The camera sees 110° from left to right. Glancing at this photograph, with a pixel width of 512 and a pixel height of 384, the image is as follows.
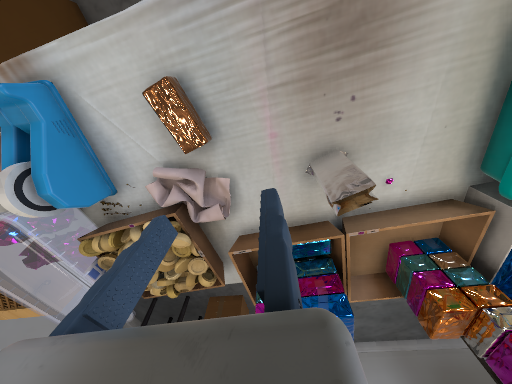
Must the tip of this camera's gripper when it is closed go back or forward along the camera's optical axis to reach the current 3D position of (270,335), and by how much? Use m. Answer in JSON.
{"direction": "back", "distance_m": 0.092}

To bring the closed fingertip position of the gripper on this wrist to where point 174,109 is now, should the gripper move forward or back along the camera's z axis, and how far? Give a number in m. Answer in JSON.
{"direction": "forward", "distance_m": 0.138}

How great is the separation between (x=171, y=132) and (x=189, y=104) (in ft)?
0.176

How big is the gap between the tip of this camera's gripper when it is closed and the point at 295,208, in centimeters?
27.4

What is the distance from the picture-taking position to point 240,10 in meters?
0.238

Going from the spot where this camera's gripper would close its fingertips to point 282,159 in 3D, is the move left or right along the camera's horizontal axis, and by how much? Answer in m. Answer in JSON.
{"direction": "right", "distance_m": 0.044}

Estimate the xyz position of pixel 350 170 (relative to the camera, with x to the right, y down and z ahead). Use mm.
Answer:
(135, -31, 256)

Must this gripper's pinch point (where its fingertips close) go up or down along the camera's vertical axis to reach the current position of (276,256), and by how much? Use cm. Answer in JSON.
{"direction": "down", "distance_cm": 2.0}

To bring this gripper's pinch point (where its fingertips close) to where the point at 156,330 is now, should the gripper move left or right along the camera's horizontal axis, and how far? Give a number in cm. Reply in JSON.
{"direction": "left", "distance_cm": 3.7}

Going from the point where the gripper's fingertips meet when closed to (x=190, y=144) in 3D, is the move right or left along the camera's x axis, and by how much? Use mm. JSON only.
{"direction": "left", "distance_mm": 116}

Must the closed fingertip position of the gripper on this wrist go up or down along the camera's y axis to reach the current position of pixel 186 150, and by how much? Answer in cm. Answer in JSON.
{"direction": "up", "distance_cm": 7.9}

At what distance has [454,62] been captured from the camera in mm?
255

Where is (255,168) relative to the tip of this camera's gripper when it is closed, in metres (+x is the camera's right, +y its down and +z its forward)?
(-0.007, -0.054, 0.216)

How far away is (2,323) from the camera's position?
1.296 metres

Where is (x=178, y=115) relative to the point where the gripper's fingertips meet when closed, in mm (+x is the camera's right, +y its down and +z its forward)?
(-127, -126, 142)

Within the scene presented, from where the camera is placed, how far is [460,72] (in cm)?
26.0

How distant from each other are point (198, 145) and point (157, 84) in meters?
0.099

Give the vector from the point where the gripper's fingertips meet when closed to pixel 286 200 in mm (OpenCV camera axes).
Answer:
(59, 11, 251)

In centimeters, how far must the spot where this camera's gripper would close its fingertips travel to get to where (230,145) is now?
22.3

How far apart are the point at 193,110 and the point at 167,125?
1.89 inches
